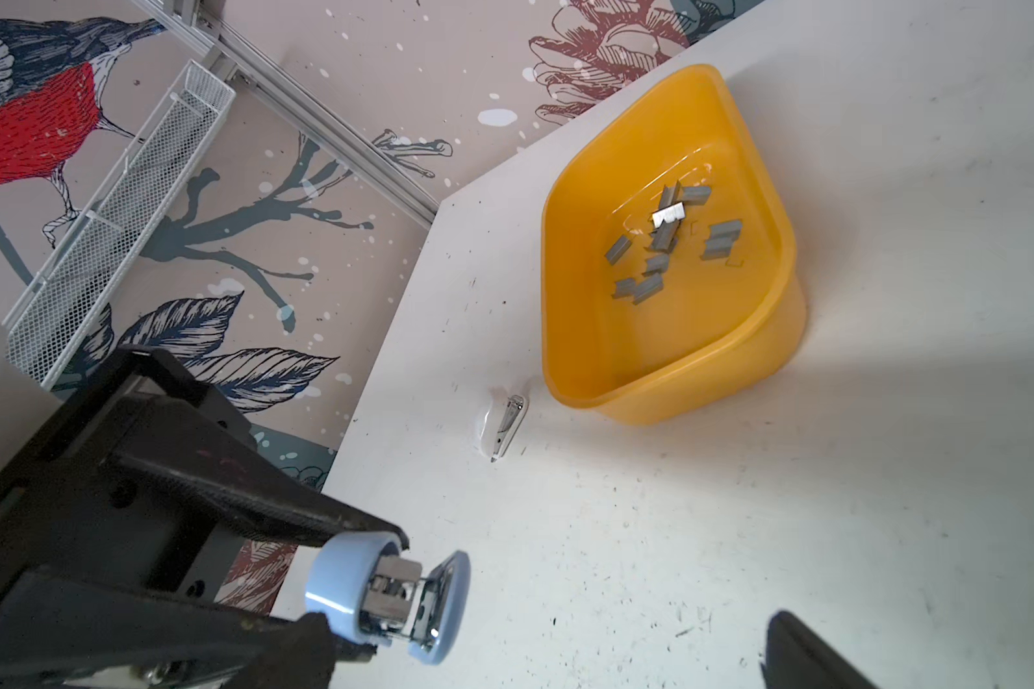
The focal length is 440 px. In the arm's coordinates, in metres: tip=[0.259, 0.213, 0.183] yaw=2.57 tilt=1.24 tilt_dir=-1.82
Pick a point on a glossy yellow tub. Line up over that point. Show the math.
Glossy yellow tub: at (668, 377)
Going straight down, the gripper lands at: (801, 681)
Error right in the image ≈ -0.004 m
Error up in the image ≈ 0.124 m
Image right, in the arm's axes = (cos(yaw), sin(yaw)) = (cos(2.57), sin(2.57)) = (-0.841, 0.541)
Image up, in the arm's axes = (-sin(yaw), cos(yaw)) = (-0.541, -0.841)
Move = error right × image right + error up × image up = -0.004 × (-0.841, 0.541) + 0.124 × (-0.541, -0.841) = (-0.064, -0.106) m
Goal = tip + move = (0.259, 0.213) + (-0.064, -0.106) = (0.195, 0.107) m
Length of the move = √((-0.064)² + (-0.106)²) = 0.124 m
Already lined up (within 0.02 m)? 0.124 ≥ 0.02, so no
